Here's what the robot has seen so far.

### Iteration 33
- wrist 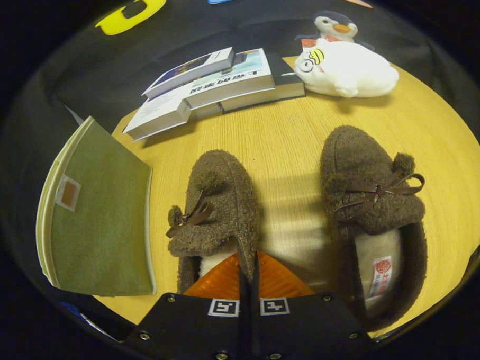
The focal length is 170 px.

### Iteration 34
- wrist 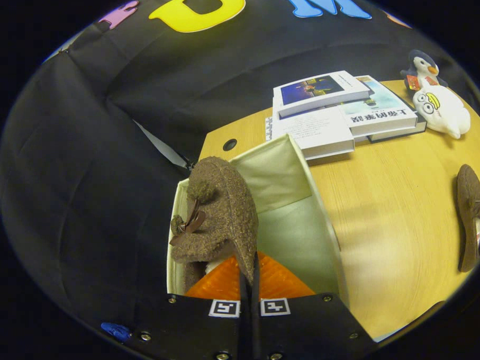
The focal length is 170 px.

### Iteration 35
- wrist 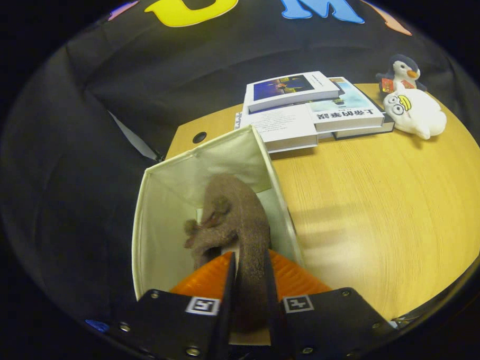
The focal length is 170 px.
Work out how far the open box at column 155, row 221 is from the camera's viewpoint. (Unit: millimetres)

232 millimeters.

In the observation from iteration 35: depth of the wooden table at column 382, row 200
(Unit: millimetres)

239 millimeters.

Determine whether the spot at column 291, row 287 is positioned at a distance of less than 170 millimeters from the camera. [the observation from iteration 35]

Yes.

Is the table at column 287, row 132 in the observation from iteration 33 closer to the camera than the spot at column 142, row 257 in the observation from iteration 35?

No.

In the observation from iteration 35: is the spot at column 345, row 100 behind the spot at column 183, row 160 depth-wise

Yes.

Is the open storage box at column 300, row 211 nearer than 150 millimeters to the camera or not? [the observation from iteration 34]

No.

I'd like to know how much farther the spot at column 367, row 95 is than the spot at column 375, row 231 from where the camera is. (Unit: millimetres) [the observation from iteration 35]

128 millimeters.

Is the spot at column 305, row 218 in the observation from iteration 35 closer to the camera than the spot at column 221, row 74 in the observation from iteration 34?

Yes.

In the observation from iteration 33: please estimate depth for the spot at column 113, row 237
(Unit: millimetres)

175 millimeters.

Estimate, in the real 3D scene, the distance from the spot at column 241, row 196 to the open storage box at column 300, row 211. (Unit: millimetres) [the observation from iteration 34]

193 millimeters.

